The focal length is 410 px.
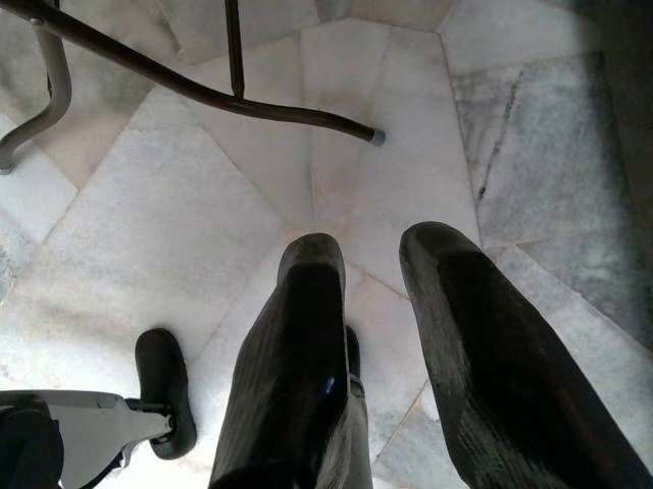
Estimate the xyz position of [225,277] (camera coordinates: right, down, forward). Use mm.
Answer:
(-163, 57, 650)

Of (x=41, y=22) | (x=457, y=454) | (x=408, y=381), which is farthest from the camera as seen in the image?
(x=408, y=381)

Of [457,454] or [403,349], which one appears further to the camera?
[403,349]

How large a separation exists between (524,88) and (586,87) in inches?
3.88

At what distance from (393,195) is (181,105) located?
38.1cm

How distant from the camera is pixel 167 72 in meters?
0.458

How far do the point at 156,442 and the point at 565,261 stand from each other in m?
0.673

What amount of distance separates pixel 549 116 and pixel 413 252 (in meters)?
0.692

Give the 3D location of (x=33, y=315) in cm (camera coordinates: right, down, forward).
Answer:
(-47.9, 11.9, 66.0)

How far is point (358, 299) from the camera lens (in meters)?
0.641

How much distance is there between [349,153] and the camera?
0.662 metres

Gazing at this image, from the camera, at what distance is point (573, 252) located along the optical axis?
0.640 meters

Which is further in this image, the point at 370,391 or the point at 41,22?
the point at 370,391

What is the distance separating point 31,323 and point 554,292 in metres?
0.835

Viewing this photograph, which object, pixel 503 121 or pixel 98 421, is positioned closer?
pixel 98 421

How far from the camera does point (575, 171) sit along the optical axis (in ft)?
2.137

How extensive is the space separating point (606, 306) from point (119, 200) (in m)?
0.792

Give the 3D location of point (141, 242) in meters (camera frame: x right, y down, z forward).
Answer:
(-0.304, 0.002, 0.662)

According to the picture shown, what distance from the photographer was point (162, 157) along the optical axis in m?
0.672

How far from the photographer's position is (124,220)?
0.666 metres

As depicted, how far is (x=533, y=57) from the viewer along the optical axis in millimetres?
669

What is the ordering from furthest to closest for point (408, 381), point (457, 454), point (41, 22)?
point (408, 381) → point (41, 22) → point (457, 454)

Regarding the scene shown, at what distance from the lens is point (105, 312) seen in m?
0.654
